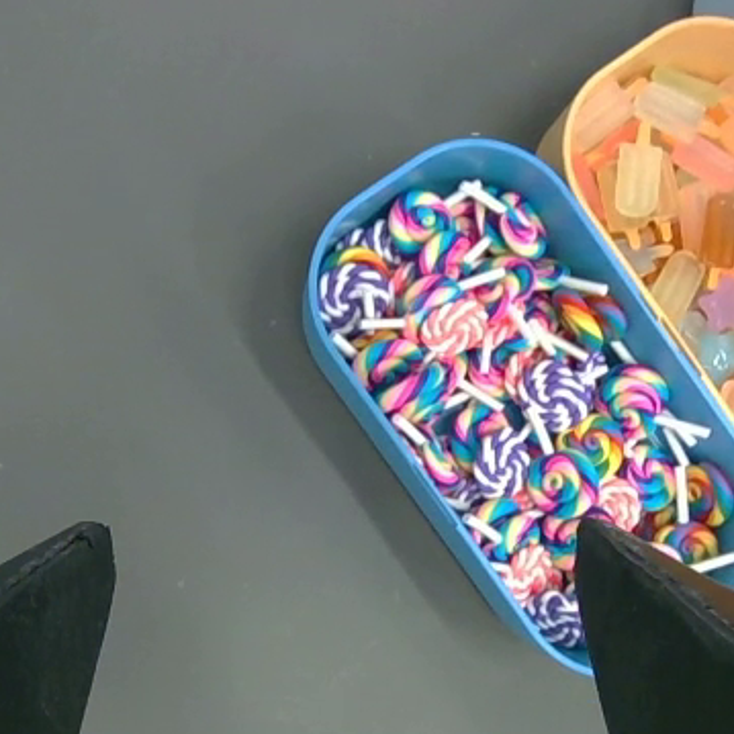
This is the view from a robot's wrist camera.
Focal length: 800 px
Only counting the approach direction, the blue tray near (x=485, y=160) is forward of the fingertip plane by 17.4 cm.
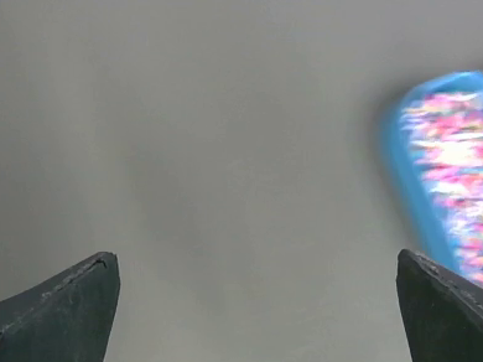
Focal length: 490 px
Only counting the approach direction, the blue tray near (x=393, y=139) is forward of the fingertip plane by 18.6 cm.
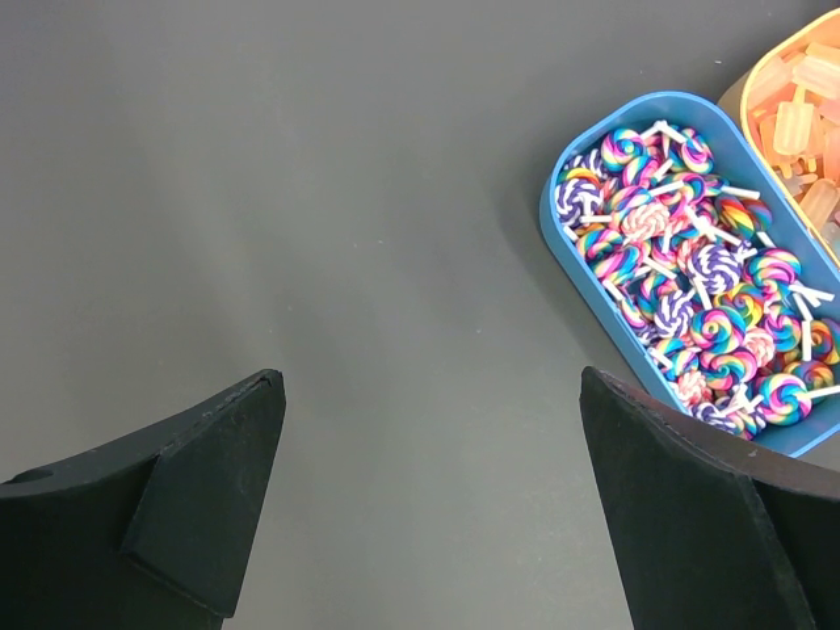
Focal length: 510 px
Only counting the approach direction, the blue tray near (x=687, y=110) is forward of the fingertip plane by 16.4 cm.
